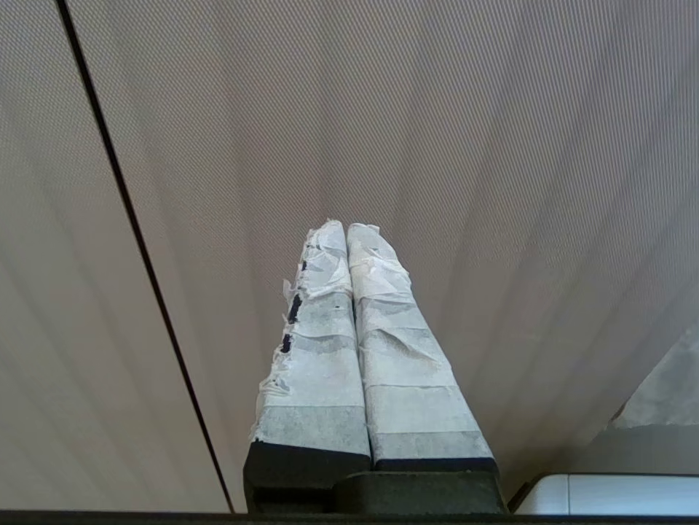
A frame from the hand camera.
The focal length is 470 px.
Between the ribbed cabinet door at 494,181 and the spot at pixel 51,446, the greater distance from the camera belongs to the spot at pixel 51,446.
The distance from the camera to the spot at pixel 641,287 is 37 cm.
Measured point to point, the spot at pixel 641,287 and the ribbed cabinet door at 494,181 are 17 cm apart.
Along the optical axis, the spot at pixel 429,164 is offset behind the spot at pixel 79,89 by 5 cm.
